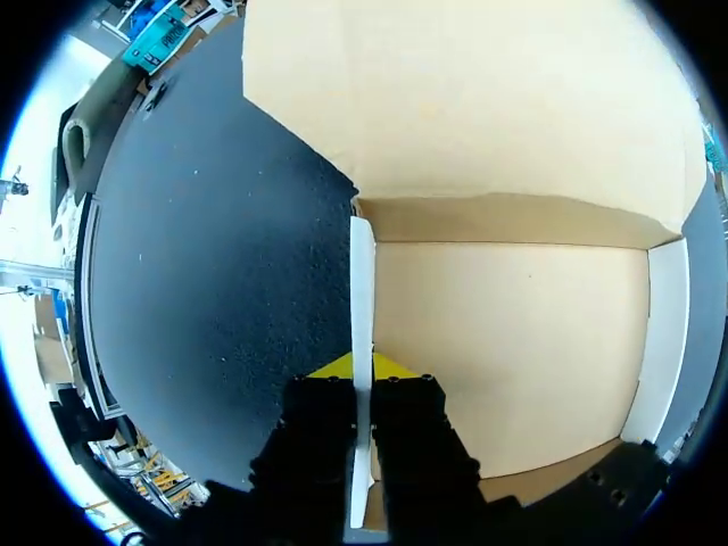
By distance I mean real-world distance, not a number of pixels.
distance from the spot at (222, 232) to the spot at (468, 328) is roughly 14.7 centimetres
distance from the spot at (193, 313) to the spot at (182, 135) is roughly 17.8 centimetres
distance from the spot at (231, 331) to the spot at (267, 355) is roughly 2.9 centimetres
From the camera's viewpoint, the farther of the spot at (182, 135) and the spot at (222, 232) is the spot at (182, 135).
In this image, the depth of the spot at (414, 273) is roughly 10.7 centimetres.
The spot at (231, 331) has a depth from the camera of 12.2 centimetres.
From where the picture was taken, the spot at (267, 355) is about 11.5 centimetres away.
